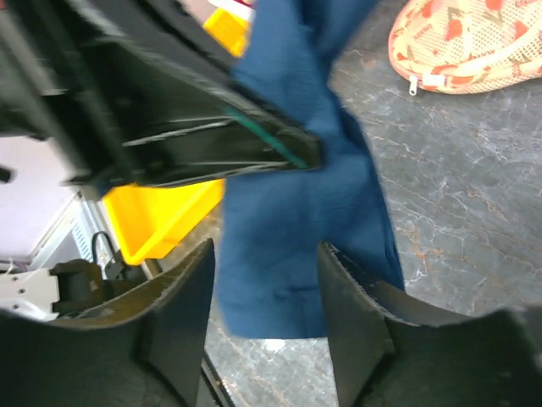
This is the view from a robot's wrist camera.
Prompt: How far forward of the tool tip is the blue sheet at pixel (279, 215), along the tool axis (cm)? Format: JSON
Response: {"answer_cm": 1.2}

